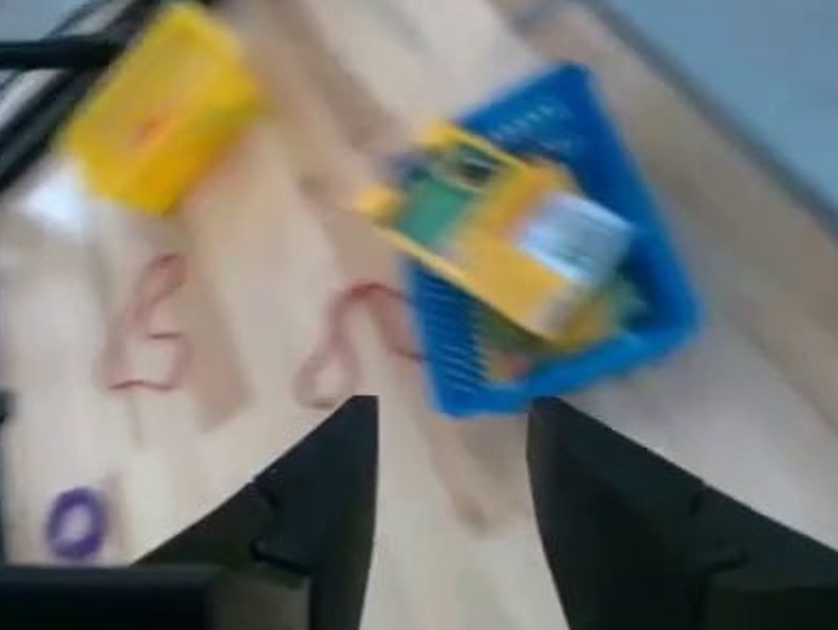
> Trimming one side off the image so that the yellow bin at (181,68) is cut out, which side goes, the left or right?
left
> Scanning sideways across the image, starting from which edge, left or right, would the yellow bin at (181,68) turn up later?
right
